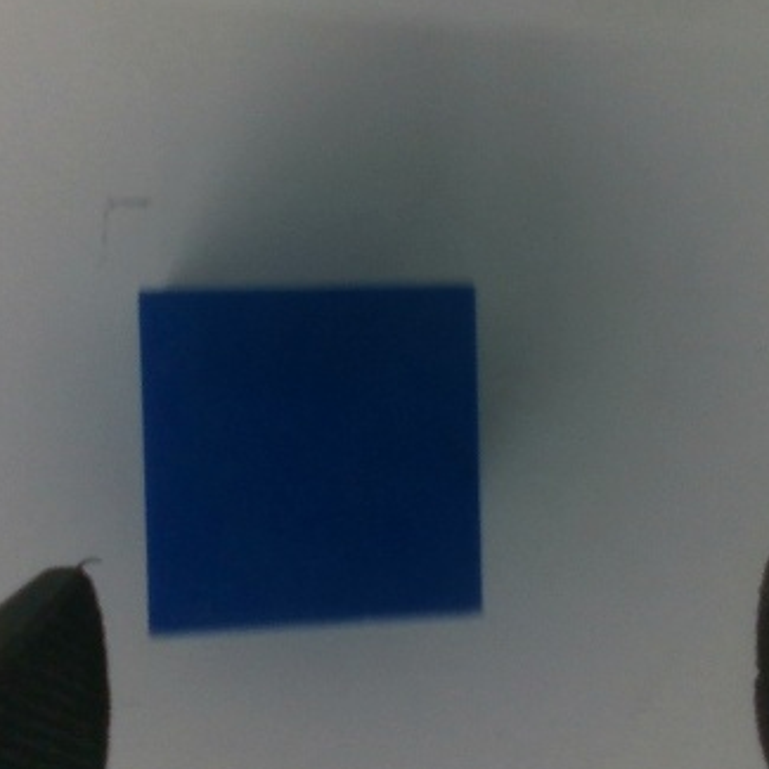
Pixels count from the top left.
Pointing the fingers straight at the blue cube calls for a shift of 1.9 cm left and 0.3 cm up.
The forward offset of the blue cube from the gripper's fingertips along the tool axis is 6.9 cm.
